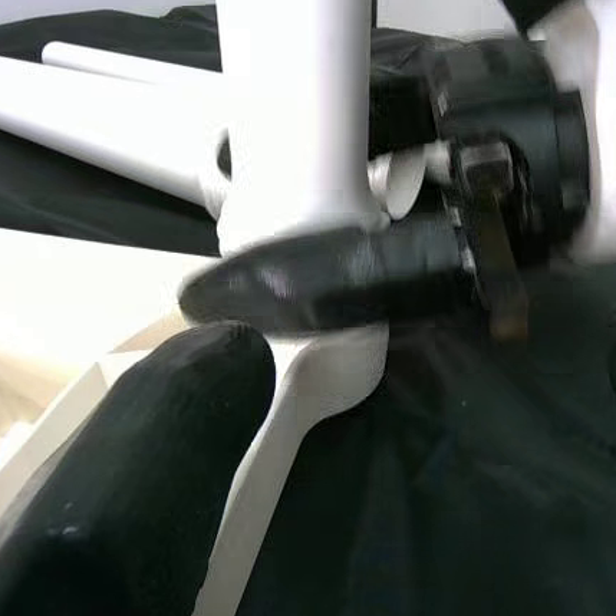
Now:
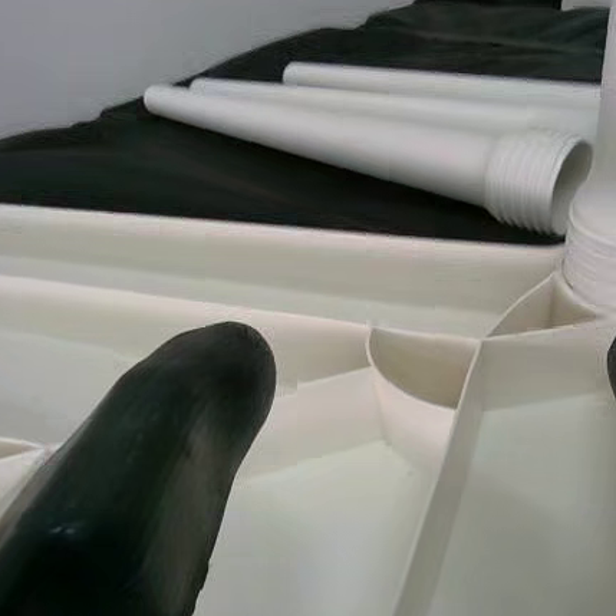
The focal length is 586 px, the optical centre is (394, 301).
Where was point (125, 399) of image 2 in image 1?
on the gripper
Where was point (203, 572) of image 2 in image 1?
on the gripper
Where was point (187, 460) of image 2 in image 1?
on the gripper
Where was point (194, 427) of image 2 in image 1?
on the gripper
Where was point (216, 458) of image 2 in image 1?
on the gripper
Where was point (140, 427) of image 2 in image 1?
on the gripper
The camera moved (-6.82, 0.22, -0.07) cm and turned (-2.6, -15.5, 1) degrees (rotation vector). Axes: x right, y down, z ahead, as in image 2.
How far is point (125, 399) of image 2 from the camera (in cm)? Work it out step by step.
Same point in image 1: it moves with the camera, so can't triangulate
Depth by eye ~ 6.9 cm
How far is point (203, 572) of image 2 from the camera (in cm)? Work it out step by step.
Same point in image 1: it moves with the camera, so can't triangulate
Depth by eye ~ 7.7 cm
